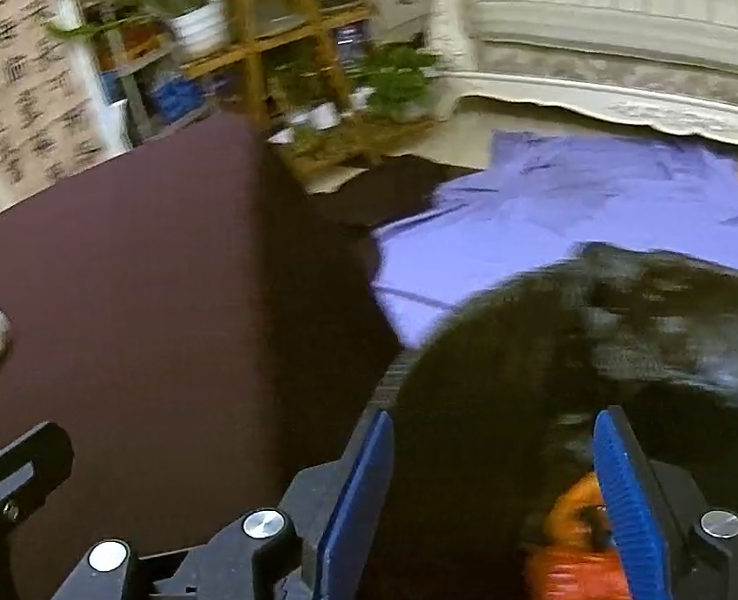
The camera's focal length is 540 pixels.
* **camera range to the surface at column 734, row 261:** 37.2 inches.
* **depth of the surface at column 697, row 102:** 46.6 inches.
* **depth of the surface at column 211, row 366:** 8.1 inches.
